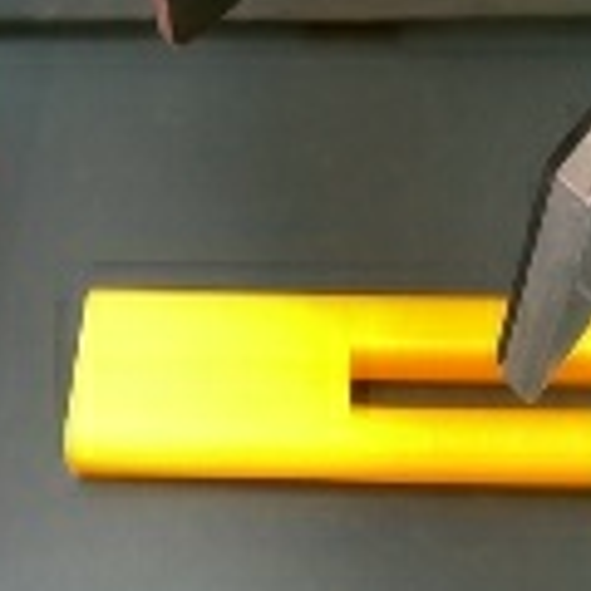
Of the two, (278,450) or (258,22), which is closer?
(278,450)

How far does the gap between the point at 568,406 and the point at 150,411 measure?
0.383ft

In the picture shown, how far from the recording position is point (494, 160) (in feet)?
0.839

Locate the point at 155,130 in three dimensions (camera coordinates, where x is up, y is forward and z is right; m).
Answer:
(0.043, 0.266, -0.048)

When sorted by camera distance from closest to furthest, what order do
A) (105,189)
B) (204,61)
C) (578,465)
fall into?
(578,465) → (105,189) → (204,61)

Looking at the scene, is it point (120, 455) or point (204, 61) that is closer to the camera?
point (120, 455)

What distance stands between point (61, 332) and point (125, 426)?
4.3 centimetres

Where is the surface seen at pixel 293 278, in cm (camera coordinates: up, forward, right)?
(0.4, 23.8, -0.1)

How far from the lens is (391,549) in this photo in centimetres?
20.1

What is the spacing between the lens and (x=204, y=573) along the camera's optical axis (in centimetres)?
20.0

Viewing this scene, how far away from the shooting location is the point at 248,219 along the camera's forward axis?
0.815 ft

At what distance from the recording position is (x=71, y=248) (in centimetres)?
24.5

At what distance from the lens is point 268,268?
0.788 feet

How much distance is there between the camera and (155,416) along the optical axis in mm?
203

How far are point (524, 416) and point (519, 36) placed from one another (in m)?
0.125

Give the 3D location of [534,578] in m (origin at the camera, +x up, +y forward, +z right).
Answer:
(-0.055, 0.197, 0.062)

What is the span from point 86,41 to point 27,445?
0.122 m

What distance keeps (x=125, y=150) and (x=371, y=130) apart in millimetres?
84

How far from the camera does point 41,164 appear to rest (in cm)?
26.0

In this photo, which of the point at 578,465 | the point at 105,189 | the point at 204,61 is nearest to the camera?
the point at 578,465

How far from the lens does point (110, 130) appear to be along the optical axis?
0.266 meters

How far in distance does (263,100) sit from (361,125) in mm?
35

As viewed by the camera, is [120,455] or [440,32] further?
[440,32]
